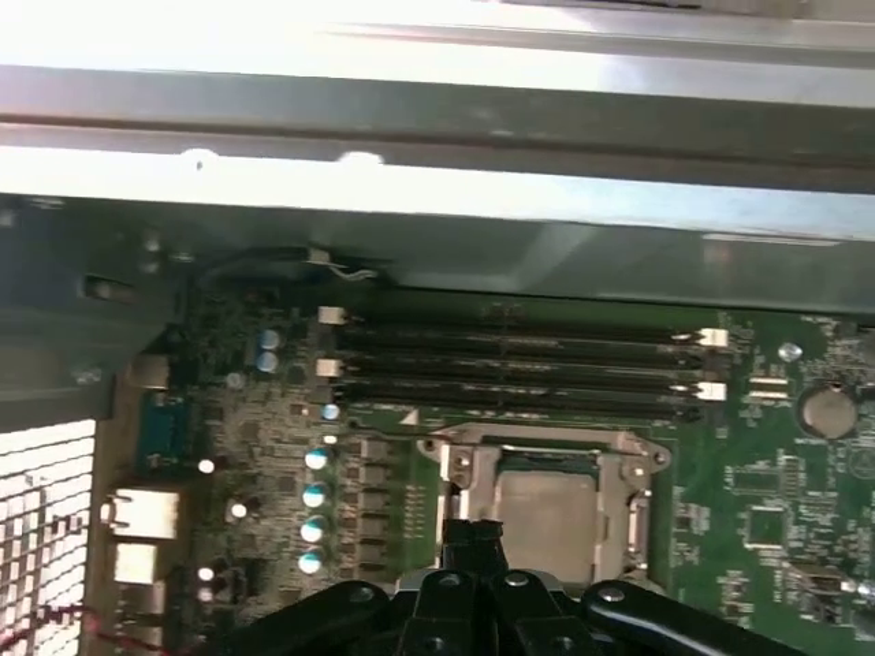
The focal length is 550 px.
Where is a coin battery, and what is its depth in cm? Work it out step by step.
Location: (829, 406)
Edges: (796, 411), (857, 411)
Size in the image = 857 - 796 = 61 px
Actual size ≈ 2.3 cm
Depth = focal length * actual size / size in the image = 550 * 2.3 / 61 = 20.7 cm
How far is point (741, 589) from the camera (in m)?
0.218
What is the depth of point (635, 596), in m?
0.106
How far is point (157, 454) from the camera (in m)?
0.215
